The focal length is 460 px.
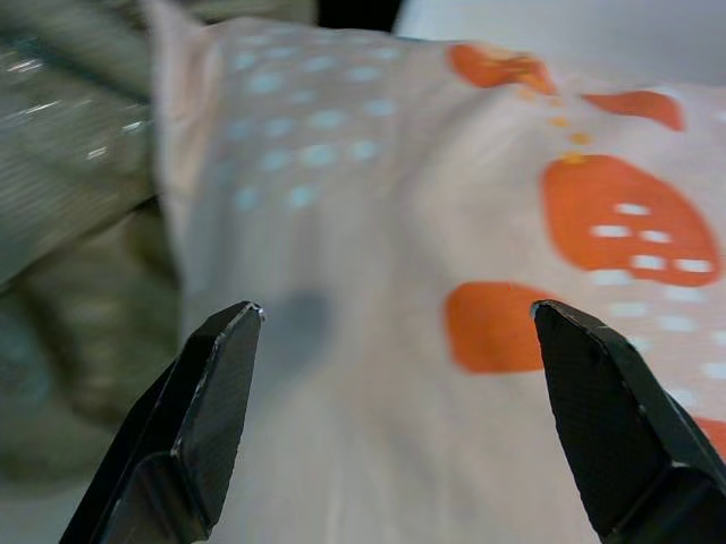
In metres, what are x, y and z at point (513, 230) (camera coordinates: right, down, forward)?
(0.065, -0.017, 0.202)

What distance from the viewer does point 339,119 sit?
233 millimetres

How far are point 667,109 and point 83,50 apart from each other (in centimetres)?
33.1

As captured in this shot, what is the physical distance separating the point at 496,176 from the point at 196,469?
183 millimetres

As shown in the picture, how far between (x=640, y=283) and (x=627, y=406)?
0.151 m

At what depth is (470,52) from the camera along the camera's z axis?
0.903 feet

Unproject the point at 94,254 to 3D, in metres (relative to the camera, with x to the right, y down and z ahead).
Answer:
(-0.205, -0.011, 0.355)

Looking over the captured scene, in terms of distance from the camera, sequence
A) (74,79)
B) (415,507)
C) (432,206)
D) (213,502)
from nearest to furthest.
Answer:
1. (213,502)
2. (415,507)
3. (432,206)
4. (74,79)

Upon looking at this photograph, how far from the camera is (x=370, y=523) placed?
0.167 metres

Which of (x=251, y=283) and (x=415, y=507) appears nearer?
(x=415, y=507)

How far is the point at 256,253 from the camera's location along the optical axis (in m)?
0.214

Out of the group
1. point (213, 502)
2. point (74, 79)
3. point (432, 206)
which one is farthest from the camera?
point (74, 79)

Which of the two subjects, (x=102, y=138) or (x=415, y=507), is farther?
(x=102, y=138)

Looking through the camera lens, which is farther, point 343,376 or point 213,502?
point 343,376

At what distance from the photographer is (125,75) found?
265 mm

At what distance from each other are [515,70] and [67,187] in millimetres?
271

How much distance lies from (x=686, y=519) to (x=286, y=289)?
161mm

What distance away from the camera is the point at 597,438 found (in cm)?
8.3

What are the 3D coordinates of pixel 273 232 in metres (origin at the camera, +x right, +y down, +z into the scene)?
(-0.041, -0.016, 0.213)

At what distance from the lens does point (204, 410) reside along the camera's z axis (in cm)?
7.6

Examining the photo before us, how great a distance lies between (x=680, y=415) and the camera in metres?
0.071

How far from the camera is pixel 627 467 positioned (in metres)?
0.073

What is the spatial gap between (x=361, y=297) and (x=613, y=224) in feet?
0.398
